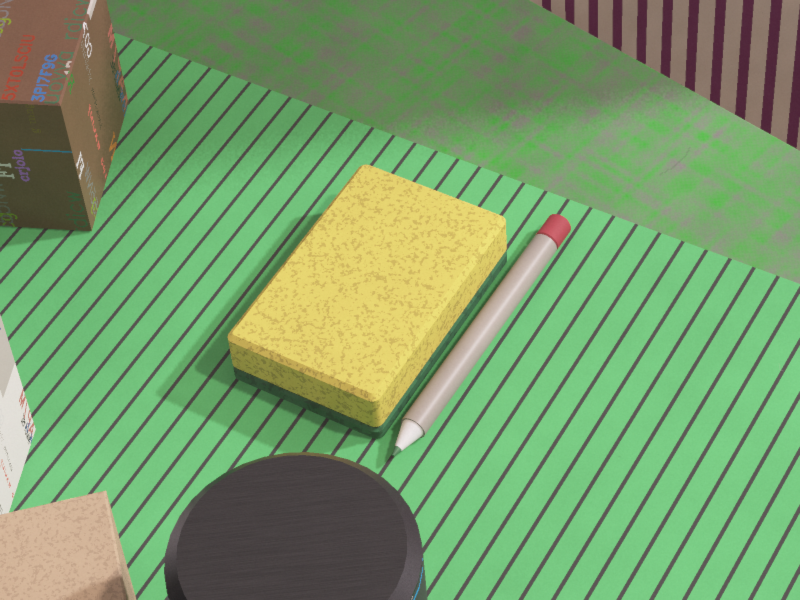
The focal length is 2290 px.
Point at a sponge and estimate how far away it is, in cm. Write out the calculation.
Position in the image: (369, 300)
Edge pixels: (293, 403), (441, 193)
Size in the image = sqrt((441 - 293)**2 + (403 - 193)**2) = 257 px
Physical size ~ 9.8 cm
Depth = focal length * physical size / size in the image = 2290 * 9.8 / 257 = 87.3 cm
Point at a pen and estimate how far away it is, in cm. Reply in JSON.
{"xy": [482, 331], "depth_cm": 82.8}
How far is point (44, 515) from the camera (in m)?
0.717
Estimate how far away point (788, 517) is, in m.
0.780
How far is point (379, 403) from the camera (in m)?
0.796
